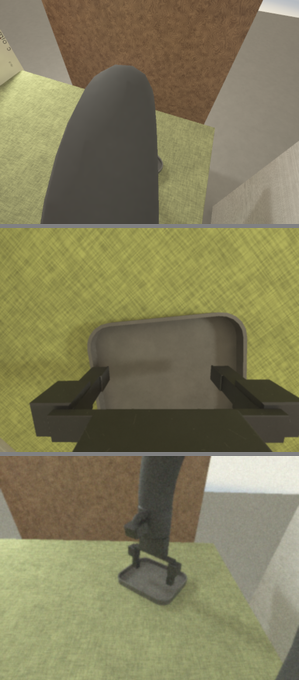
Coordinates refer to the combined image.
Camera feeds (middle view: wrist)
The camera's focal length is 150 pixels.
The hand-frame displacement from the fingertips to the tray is 11 mm to the right, 1 mm up and 30 mm forward.
